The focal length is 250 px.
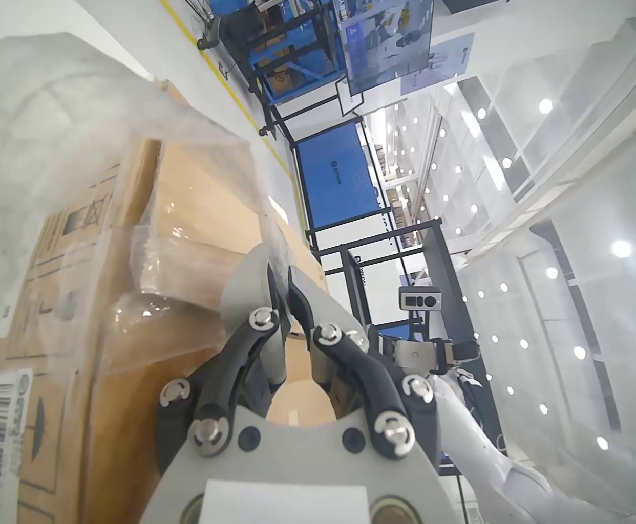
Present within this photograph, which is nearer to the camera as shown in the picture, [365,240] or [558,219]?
[365,240]

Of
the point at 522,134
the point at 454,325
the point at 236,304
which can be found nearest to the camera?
the point at 236,304

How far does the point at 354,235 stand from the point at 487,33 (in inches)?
112.67

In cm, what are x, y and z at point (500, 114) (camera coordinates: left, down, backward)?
(-312.9, -252.9, -418.5)

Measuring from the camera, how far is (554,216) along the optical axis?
4193 millimetres

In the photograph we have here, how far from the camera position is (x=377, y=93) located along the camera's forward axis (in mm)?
3179

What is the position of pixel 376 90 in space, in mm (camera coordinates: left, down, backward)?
(-735, -2161, -3094)

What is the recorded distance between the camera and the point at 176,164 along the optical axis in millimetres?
120

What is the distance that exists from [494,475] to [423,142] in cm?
560.6

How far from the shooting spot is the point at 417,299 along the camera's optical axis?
41.1cm

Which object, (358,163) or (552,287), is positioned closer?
(358,163)

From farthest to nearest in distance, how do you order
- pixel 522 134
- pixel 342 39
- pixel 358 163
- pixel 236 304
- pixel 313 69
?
pixel 522 134 > pixel 358 163 > pixel 313 69 > pixel 342 39 > pixel 236 304

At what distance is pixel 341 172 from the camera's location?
357.4cm

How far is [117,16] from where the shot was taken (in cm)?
101.6

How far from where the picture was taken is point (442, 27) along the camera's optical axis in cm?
273.4

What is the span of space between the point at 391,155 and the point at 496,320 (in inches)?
152.74

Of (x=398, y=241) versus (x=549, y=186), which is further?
(x=549, y=186)

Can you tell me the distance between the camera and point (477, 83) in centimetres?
404.9

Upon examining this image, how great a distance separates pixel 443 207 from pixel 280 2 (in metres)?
4.576

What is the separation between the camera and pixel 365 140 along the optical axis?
359.0 centimetres

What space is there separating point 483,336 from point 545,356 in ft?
3.318

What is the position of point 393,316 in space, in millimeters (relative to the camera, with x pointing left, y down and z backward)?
(-900, 655, -2979)

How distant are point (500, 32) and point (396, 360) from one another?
14.104 ft
